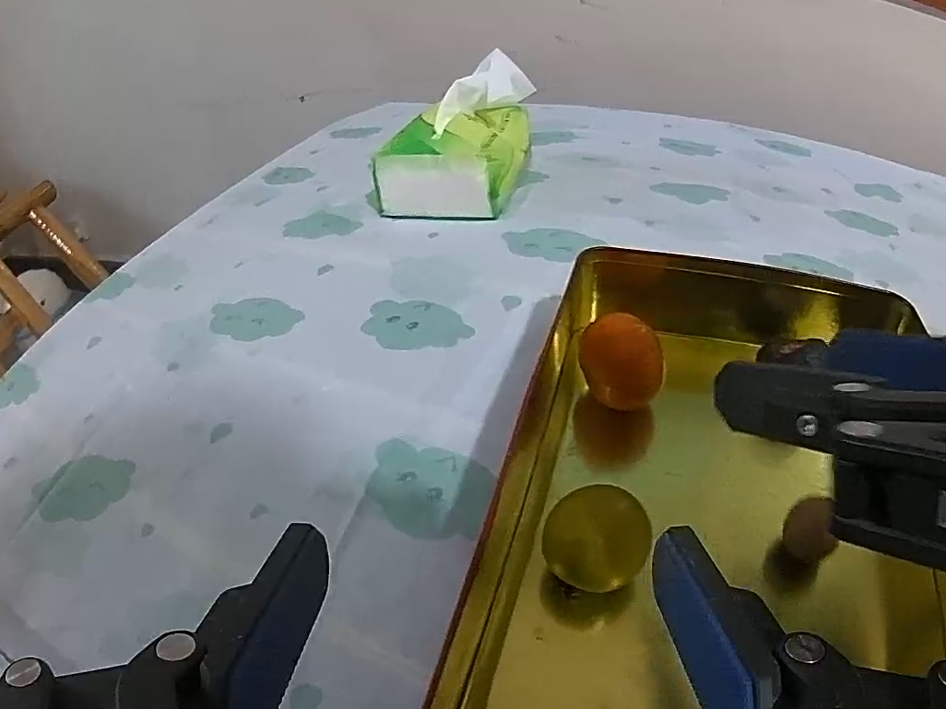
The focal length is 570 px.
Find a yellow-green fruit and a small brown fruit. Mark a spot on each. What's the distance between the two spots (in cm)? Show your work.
Yellow-green fruit: at (597, 538), depth ~ 17.1 cm
Small brown fruit: at (810, 529), depth ~ 17.6 cm
Difference across the image ~ 8.2 cm
Depth difference = 17.6 - 17.1 = 0.5 cm
Distance = sqrt(difference across the image**2 + depth difference**2) = sqrt(8.2**2 + 0.5**2) = 8.2 cm
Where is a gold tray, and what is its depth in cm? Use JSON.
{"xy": [726, 285], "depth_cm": 25.8}
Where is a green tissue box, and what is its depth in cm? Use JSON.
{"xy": [455, 165], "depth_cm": 38.7}
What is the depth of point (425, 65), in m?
0.872
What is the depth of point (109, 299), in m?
0.374
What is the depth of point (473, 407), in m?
0.262
